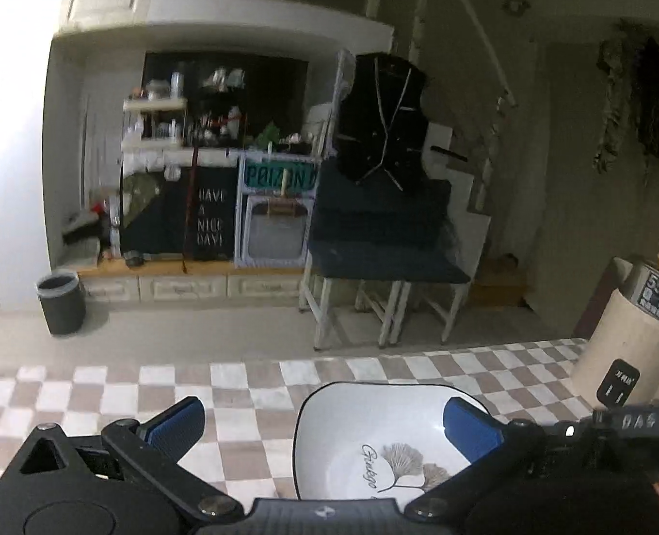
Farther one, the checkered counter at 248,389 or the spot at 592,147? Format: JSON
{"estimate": "spot at 592,147"}
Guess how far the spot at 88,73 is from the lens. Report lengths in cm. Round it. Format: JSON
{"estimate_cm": 160}
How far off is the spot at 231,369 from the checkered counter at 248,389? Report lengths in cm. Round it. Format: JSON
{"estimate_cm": 4}
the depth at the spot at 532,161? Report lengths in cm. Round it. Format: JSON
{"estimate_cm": 246}
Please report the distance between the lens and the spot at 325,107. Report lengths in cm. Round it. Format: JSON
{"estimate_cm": 180}
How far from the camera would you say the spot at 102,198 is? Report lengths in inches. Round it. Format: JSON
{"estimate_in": 76}
